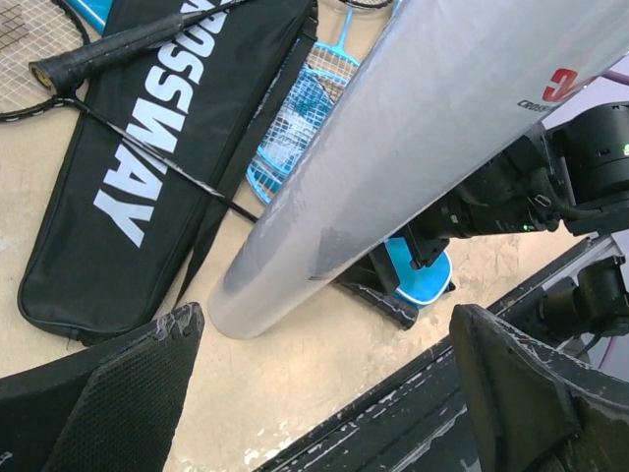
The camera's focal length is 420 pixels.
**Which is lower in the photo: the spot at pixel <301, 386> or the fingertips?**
The spot at pixel <301, 386>

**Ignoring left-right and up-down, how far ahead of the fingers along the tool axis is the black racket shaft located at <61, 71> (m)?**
Around 0.283 metres

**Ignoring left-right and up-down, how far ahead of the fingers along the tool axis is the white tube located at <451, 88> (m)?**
Around 0.044 metres

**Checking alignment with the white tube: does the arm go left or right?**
Right

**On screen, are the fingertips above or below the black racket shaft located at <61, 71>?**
Below

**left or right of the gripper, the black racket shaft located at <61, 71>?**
Left

